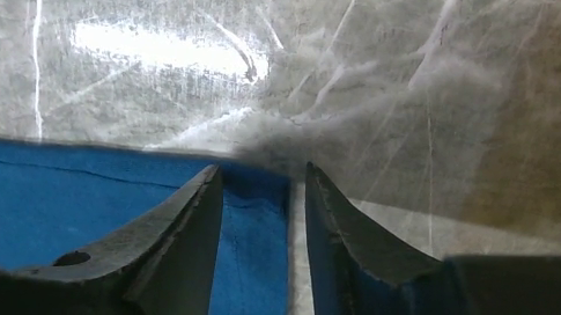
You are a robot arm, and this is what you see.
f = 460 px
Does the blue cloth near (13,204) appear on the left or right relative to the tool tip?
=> Left.
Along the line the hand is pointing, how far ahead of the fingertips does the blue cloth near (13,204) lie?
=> 16 mm.
